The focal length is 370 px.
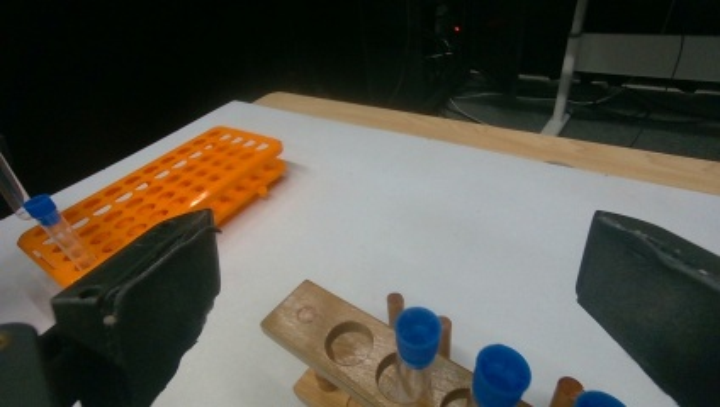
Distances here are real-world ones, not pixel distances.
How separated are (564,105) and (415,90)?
64.8 centimetres

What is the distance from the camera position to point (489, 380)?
0.11 m

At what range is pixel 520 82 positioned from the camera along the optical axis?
2.11 metres

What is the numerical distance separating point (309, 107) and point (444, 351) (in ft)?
1.76

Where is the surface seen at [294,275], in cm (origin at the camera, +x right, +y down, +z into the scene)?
(-5.7, 6.4, 32.4)

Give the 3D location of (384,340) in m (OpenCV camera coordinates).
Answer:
(0.012, 0.063, 0.170)

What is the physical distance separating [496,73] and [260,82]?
1124mm

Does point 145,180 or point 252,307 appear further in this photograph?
point 145,180

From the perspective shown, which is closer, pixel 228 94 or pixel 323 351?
pixel 323 351

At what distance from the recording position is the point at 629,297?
0.07 m

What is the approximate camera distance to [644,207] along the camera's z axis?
1.089 feet

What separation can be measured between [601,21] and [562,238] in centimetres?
174.1

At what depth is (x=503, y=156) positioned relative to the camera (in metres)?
0.42

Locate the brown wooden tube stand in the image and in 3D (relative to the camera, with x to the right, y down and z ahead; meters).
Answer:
[357, 338], at (-0.001, 0.066, 0.179)

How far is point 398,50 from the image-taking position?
1.54 meters

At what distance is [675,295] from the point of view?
0.06 meters

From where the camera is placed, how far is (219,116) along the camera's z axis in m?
0.63

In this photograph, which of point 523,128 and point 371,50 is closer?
point 371,50
